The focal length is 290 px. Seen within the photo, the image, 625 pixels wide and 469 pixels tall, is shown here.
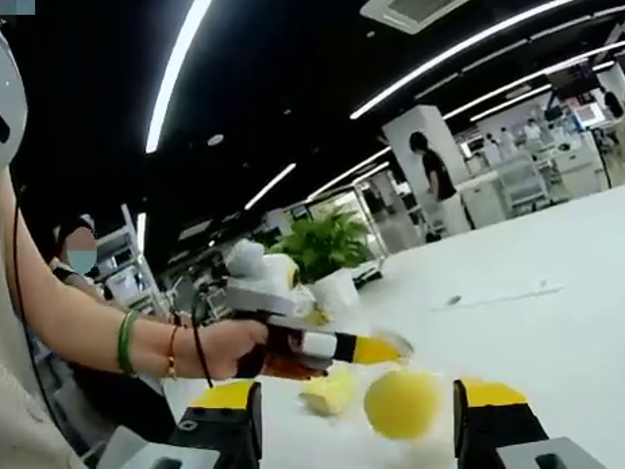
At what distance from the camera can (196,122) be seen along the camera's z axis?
3015 millimetres

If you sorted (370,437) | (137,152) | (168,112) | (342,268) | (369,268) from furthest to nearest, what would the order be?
(137,152) > (168,112) > (369,268) > (342,268) > (370,437)

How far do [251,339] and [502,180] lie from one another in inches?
132.21

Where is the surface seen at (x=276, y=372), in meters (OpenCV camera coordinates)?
(-0.045, 0.154, 0.294)

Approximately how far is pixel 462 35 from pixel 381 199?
10.906 feet

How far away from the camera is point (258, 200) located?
574.8 cm

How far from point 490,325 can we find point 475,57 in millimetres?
5520

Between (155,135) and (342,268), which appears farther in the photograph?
(155,135)

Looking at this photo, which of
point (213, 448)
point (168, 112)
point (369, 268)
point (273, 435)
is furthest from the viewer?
point (168, 112)

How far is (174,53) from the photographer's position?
1.580 m

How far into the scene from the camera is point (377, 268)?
1137mm

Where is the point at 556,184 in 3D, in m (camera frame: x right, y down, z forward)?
(2.561, -0.618, 2.186)

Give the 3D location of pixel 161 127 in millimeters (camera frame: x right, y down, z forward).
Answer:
(-1511, -1056, 2383)

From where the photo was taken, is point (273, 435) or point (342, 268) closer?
point (273, 435)

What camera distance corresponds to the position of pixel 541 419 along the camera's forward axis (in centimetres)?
17.4

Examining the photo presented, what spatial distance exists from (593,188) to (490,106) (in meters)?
3.916

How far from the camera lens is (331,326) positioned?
0.836 meters

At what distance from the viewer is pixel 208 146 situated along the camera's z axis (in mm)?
3683

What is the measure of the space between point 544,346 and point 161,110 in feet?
9.275

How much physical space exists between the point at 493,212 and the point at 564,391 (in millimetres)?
3163

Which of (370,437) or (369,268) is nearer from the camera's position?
(370,437)

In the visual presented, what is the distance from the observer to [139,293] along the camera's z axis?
215.6 cm

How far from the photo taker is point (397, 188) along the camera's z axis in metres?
5.300
